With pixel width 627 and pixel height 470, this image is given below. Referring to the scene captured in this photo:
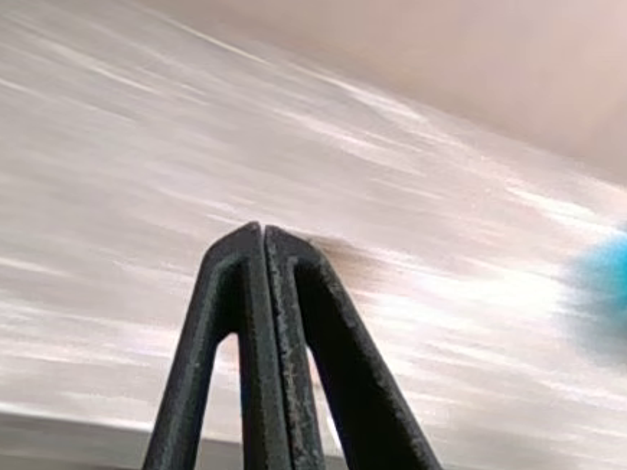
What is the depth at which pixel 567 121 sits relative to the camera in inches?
48.60

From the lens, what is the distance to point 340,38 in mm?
1012

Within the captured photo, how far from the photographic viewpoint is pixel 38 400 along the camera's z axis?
478 millimetres

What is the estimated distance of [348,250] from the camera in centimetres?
79.7

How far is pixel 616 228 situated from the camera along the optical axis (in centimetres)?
121.1

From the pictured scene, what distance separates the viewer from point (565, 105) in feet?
3.966

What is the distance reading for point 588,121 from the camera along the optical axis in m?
1.247

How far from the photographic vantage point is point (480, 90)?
3.753 feet

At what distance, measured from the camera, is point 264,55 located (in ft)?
3.231
